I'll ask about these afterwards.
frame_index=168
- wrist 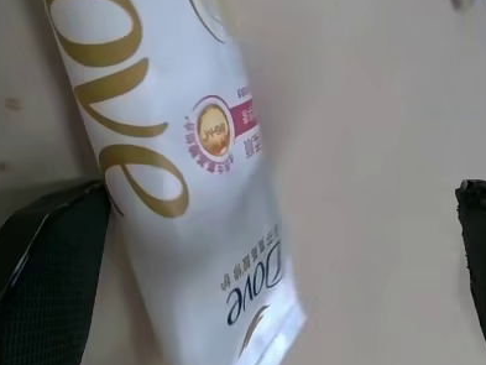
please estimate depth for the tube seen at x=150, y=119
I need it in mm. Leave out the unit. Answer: 86
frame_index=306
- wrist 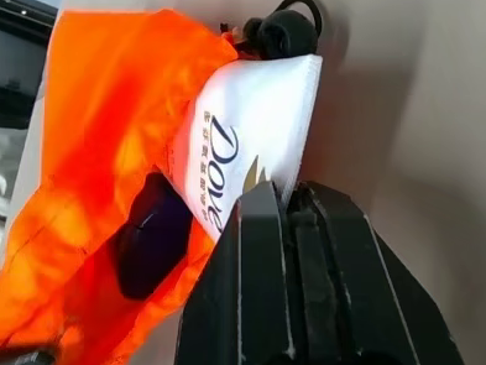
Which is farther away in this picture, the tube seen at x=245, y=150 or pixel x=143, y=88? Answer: pixel x=143, y=88
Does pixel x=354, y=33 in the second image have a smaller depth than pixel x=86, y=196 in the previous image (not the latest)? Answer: No.
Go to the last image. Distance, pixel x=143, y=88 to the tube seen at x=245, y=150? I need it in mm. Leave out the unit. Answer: 55
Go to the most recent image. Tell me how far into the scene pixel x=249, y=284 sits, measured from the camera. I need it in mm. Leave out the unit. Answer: 64
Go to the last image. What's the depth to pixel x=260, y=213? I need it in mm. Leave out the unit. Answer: 79
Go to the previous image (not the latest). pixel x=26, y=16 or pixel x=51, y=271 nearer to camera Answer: pixel x=51, y=271
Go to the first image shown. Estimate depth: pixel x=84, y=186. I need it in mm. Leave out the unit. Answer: 92
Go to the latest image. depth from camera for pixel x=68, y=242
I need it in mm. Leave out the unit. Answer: 138
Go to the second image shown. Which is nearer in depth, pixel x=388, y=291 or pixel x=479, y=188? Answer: pixel x=388, y=291
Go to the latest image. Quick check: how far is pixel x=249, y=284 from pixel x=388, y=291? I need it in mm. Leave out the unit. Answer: 18
